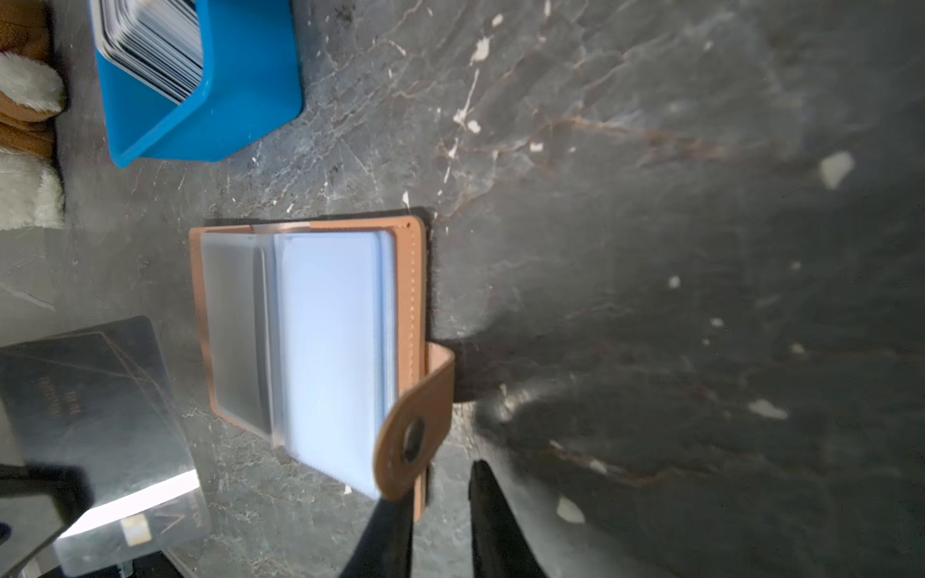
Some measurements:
Dragging a cursor across the photo from the right edge to the left edge, which would it pass first, the strap located at (416, 435) or the black credit card located at (95, 395)? Answer: the strap
If someone blew on the black credit card located at (95, 395) from the side facing the middle of the photo, which way would it drift in the image, left or right? Answer: left
